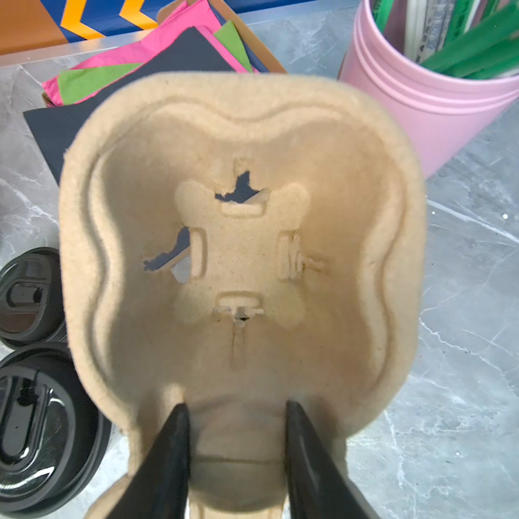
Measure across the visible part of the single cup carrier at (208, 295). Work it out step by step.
Physical span ≈ 10.3 cm
Edge pixels: (63, 295), (420, 295)
Span in pixels = 420 - 63 = 357 px
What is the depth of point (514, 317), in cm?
25.9
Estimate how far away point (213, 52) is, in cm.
30.1
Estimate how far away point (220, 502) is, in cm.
8.9
